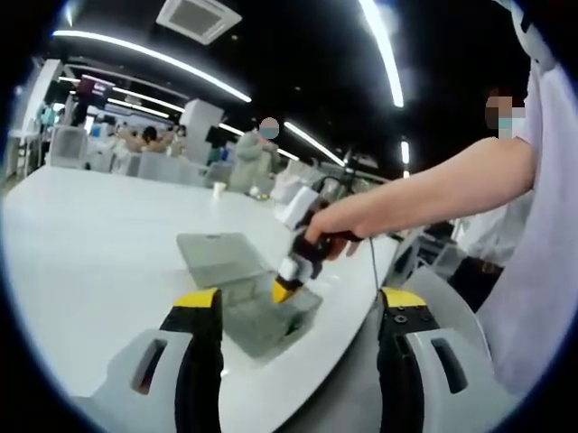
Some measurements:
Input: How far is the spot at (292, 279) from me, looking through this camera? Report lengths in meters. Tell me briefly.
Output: The distance between the lens and the spot at (292, 279) is 0.260 m.
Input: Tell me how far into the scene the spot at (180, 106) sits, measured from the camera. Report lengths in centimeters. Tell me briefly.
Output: From where the picture was taken, the spot at (180, 106) is about 454.2 cm away.
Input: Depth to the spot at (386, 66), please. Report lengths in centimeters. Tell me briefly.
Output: In camera coordinates, the spot at (386, 66) has a depth of 163.1 cm.
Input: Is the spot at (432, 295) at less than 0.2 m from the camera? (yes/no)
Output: no
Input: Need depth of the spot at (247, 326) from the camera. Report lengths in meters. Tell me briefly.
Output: The spot at (247, 326) sits 0.245 m from the camera.
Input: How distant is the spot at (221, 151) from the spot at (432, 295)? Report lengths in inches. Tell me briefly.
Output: Going straight from the spot at (432, 295) to the spot at (221, 151) covers 161.5 in.
